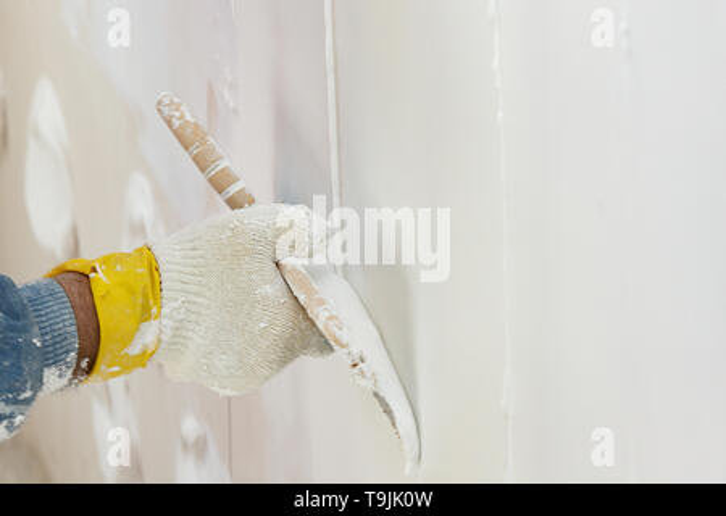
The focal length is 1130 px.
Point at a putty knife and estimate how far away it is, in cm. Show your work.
Position in the image: (308, 284)
Opposite edges: (163, 94), (418, 458)
Span in pixels = √((418 - 163)² + (458 - 94)²) = 444 px
True span ≈ 27.7 cm
Distance = focal length × true span / span in pixels = 1130 × 27.7 / 444 = 70.5 cm
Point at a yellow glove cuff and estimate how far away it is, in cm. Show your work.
Position in the image: (123, 308)
Opposite edges: (120, 253), (126, 373)
Span in pixels = √((126 - 120)² + (373 - 253)²) = 120 px
True span ≈ 7.2 cm
Distance = focal length × true span / span in pixels = 1130 × 7.2 / 120 = 67.8 cm
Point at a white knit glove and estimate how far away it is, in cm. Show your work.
Position in the image: (229, 303)
Opposite edges: (220, 216), (241, 392)
Span in pixels = √((241 - 220)² + (392 - 216)²) = 177 px
True span ≈ 10.9 cm
Distance = focal length × true span / span in pixels = 1130 × 10.9 / 177 = 69.6 cm
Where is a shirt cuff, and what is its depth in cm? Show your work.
Position in the image: (54, 331)
Opposite edges: (44, 279), (63, 387)
Span in pixels = √((63 - 44)² + (387 - 279)²) = 110 px
True span ≈ 6.4 cm
Distance = focal length × true span / span in pixels = 1130 × 6.4 / 110 = 65.7 cm
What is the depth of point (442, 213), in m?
0.673
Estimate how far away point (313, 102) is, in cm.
75.9
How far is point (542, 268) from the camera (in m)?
0.618
